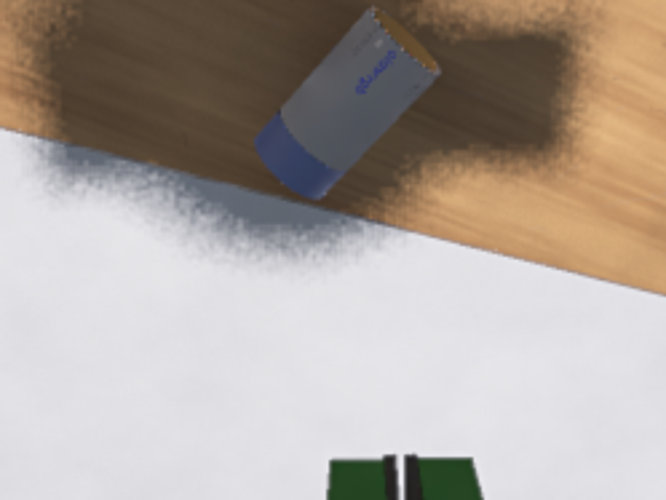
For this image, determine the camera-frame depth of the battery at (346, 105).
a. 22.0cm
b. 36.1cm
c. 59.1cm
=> a. 22.0cm
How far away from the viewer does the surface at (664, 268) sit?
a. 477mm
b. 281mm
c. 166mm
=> b. 281mm
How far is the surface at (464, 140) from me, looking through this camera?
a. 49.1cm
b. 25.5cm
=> b. 25.5cm
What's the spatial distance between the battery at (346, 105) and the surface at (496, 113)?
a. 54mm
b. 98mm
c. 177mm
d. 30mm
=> a. 54mm
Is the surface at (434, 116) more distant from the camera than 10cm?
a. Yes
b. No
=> a. Yes
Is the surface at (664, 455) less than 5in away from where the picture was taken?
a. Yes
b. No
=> b. No
